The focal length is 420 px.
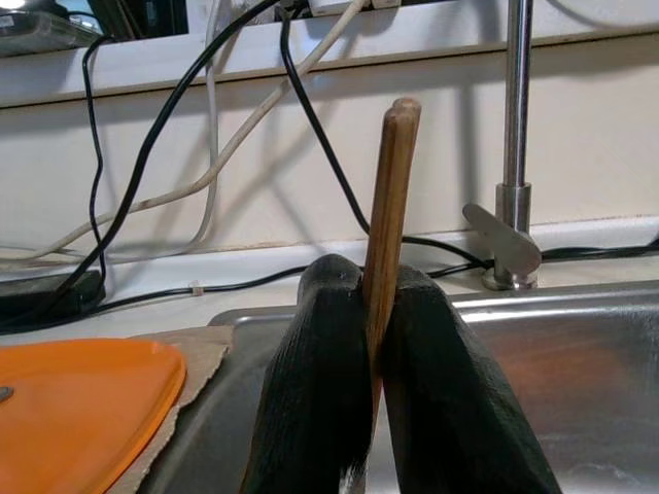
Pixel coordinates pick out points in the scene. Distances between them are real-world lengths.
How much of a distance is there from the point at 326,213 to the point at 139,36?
10.17 inches

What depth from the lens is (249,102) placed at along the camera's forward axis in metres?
0.39

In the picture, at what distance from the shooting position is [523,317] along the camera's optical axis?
328 mm

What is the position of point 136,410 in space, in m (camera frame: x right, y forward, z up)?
(-0.107, 0.223, -0.093)

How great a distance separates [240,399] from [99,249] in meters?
0.19

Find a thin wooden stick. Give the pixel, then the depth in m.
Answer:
(388, 205), 0.066 m

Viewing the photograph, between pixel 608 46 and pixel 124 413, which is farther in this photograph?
pixel 608 46

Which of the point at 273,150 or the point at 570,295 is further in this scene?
the point at 273,150

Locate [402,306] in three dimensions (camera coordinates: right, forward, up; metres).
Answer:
(0.012, 0.072, -0.011)

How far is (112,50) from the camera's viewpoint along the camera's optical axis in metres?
0.36

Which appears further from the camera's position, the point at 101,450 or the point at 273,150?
the point at 273,150

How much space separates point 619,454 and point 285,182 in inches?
14.79

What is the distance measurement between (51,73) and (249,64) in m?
0.18

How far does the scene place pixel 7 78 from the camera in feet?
1.21

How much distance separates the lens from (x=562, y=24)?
328 mm

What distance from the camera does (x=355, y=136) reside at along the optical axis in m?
0.39

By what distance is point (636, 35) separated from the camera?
0.35m

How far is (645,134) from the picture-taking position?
38.4 cm
